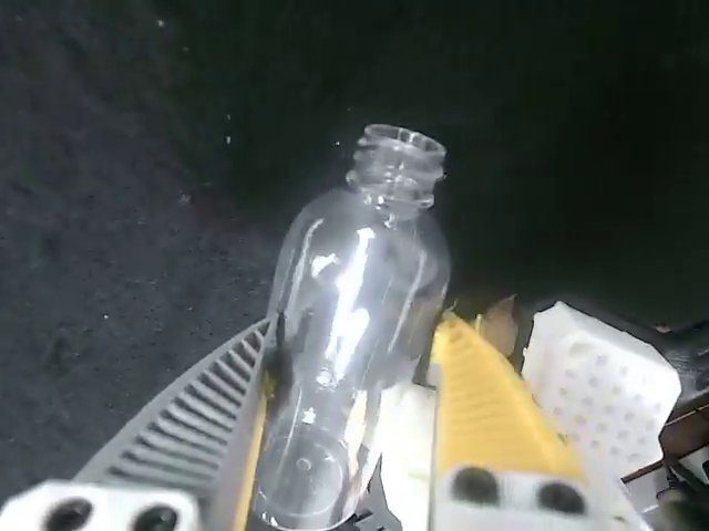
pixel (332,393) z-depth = 5.0 inches
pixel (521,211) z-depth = 5.8 inches
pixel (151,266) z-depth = 5.8 inches
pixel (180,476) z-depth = 3.2 inches
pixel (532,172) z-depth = 5.6 inches
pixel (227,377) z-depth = 4.2 inches
